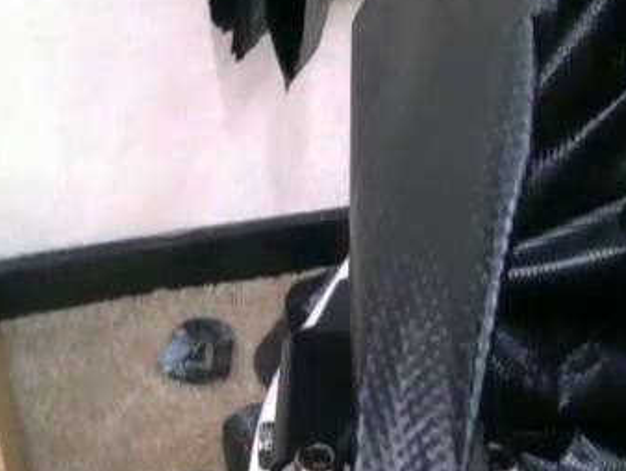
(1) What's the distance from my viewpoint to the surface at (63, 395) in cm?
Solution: The surface at (63, 395) sits about 49.4 cm away.
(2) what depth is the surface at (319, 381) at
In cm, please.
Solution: I'd estimate 12.0 cm.
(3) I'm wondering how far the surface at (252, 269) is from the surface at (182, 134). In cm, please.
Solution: I'd say 12.4 cm.
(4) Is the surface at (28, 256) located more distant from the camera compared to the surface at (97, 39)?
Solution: yes
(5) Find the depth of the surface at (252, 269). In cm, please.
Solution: I'd estimate 57.3 cm.
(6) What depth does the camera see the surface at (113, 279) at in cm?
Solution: 54.6 cm, roughly.
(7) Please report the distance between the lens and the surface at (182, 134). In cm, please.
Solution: It's roughly 49.6 cm from the lens.
